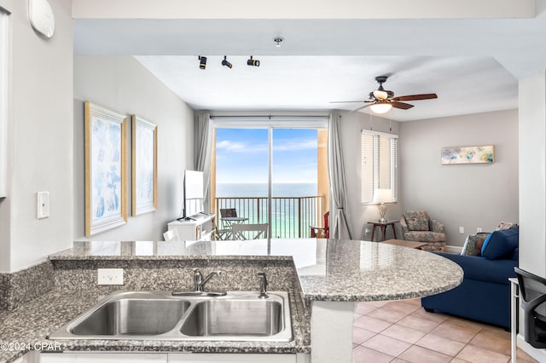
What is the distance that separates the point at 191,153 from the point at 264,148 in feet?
4.48

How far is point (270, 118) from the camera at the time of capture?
6484 millimetres

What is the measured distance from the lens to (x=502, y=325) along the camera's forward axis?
10.6 feet

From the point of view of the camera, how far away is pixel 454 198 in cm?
693

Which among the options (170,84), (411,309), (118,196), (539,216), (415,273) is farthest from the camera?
(170,84)

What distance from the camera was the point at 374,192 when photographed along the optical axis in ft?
21.6

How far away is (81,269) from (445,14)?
219 cm

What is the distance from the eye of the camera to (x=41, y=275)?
4.96 feet

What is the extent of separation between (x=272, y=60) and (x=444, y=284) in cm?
308

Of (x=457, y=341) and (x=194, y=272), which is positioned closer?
(x=194, y=272)

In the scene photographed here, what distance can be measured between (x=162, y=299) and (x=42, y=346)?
0.48 m

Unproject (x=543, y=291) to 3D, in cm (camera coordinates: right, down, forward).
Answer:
(159, 65, 206)

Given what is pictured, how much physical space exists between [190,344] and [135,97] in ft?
9.88

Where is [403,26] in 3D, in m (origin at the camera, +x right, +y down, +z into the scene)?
(0.71, -0.84, 1.90)

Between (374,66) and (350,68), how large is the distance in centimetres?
27

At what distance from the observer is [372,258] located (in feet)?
5.36

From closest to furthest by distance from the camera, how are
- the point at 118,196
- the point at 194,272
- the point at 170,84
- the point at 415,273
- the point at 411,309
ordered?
the point at 415,273
the point at 194,272
the point at 118,196
the point at 411,309
the point at 170,84

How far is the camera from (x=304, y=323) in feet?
4.14

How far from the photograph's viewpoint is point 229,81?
4.54 meters

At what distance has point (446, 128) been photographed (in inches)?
276

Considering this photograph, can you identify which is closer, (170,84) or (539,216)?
(539,216)

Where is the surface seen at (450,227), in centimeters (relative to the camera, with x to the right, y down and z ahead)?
(353, 91, 695)

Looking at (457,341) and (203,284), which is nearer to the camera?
(203,284)
